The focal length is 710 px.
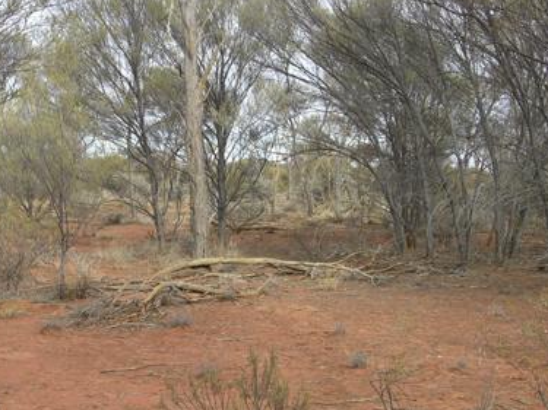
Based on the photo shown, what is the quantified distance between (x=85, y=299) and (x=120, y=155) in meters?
14.0

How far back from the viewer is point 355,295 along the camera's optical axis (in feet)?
39.3

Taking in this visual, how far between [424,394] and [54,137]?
13.7 m

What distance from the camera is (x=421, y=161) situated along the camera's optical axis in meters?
14.8

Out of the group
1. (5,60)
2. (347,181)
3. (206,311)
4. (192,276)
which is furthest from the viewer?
(347,181)

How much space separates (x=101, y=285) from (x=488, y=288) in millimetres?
6621

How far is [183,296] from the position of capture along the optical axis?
11.2 metres

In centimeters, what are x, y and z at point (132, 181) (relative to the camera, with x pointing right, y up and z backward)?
(-532, 87, -2657)

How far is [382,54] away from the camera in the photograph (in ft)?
48.7

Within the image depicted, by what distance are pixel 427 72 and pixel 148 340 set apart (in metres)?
9.28

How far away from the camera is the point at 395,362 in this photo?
7.43 m

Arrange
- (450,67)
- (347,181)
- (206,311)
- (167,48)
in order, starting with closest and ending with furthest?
1. (206,311)
2. (450,67)
3. (167,48)
4. (347,181)

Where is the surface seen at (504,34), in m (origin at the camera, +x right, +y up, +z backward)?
(3.45, 2.55, -11.06)

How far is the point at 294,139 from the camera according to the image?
791 inches

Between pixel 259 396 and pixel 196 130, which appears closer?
pixel 259 396

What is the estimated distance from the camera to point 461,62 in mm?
14140

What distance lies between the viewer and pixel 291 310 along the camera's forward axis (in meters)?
10.5

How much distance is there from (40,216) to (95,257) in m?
2.99

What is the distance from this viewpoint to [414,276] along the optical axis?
14.2 meters

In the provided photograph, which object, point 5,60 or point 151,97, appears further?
point 151,97

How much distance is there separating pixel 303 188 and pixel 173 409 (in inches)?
1074

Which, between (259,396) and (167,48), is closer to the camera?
(259,396)

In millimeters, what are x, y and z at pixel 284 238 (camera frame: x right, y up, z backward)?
(302, -1022, -21517)
